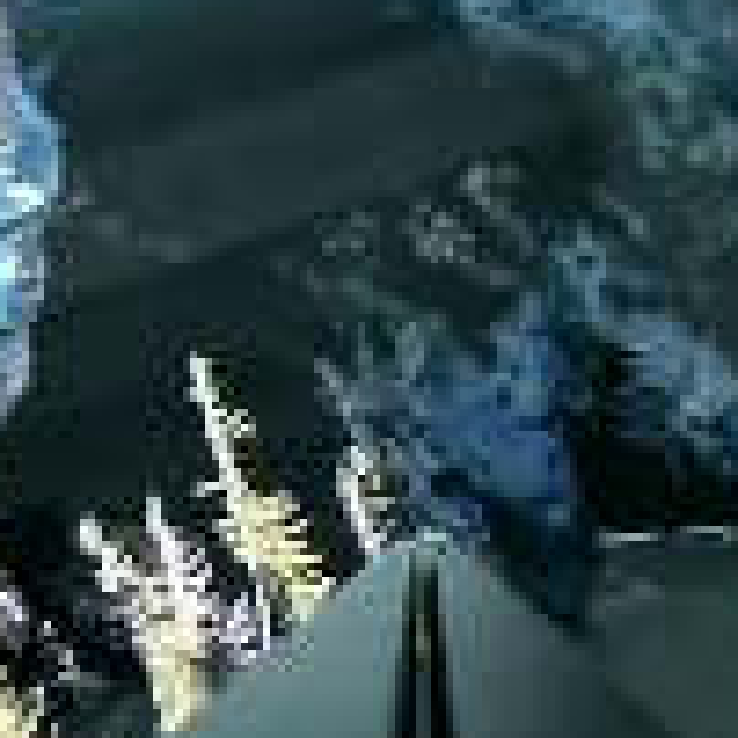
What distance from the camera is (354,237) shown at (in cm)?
45.5

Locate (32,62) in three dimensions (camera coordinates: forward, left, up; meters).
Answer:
(0.442, 0.085, 0.077)

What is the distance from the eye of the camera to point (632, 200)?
1.564ft

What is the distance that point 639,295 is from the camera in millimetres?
473

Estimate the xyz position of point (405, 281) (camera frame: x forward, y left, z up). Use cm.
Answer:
(45.7, -1.0, 2.3)

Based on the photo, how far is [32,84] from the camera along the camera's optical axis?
1.447ft

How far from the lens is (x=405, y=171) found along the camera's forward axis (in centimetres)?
46.2

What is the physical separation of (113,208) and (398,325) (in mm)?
79

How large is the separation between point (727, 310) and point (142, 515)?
16.9 centimetres

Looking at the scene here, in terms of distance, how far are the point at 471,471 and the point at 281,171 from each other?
0.092 metres

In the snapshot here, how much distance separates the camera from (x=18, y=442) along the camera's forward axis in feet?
1.400

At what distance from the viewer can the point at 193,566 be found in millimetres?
432

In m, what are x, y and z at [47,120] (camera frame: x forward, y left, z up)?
(0.440, 0.081, 0.062)

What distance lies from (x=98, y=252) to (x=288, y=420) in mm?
63

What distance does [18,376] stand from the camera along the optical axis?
429 mm

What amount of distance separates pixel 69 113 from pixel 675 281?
167mm

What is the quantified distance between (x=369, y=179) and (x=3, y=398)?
0.361 ft

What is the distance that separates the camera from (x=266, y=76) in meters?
0.457
